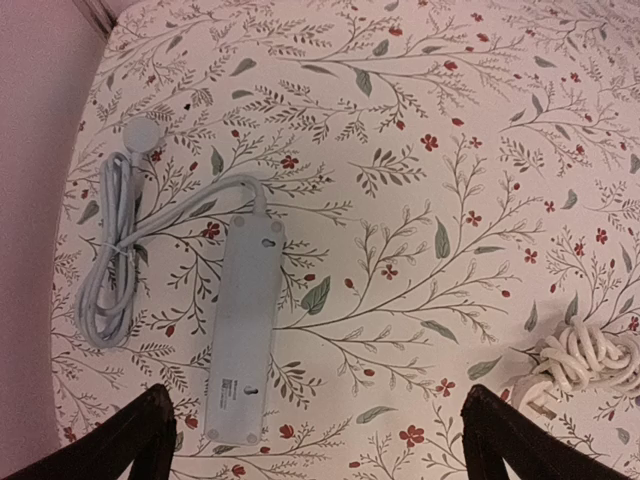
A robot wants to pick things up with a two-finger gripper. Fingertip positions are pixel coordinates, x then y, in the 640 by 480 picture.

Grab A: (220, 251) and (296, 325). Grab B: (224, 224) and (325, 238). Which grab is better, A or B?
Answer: A

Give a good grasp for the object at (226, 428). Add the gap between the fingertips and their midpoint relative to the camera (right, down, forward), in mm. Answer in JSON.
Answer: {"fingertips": [[209, 328], [292, 354]], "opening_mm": 70, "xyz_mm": [-52, 82, 250]}

